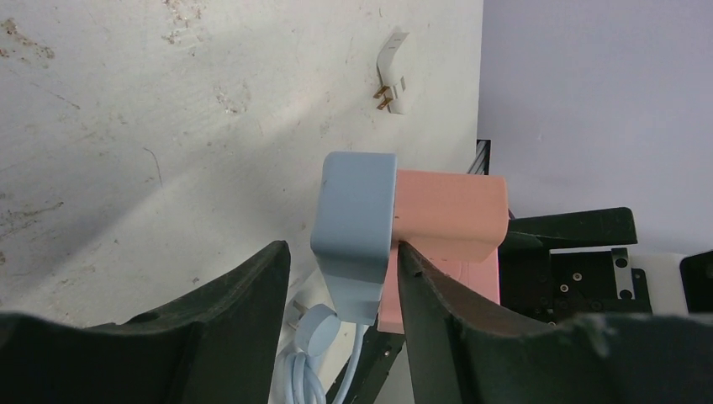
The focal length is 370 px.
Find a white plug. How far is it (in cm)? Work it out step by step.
Location: (394, 62)
Edges: (393, 113), (395, 33)
Apparent size = sqrt((395 - 393)^2 + (113 - 33)^2) = 80 px
Actual size ≈ 7.1 cm
Distance = focal length * actual size / apparent size = 370 * 7.1 / 80 = 32.8 cm
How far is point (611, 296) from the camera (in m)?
0.228
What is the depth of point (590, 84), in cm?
59.9
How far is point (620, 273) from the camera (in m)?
0.228
